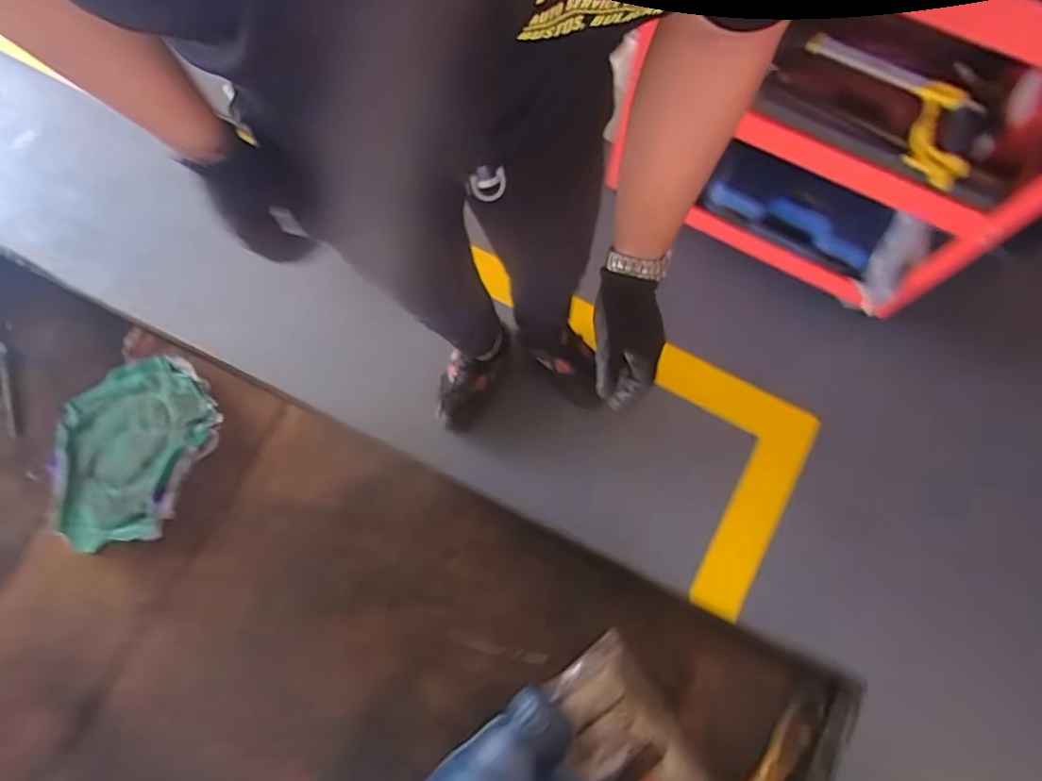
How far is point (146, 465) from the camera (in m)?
0.425
